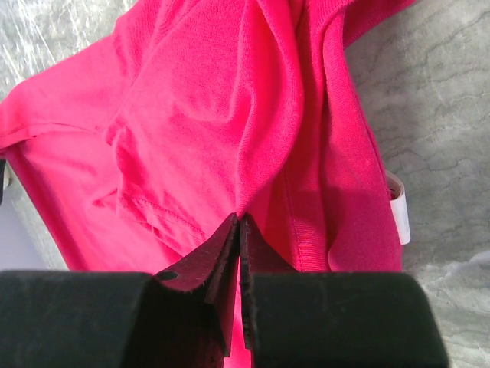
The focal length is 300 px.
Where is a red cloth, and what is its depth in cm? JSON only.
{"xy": [213, 109], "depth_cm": 15.1}
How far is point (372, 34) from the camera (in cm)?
10.3
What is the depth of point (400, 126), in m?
0.109
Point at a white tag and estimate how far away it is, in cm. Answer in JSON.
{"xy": [399, 201], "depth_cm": 10.6}
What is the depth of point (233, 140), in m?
0.156
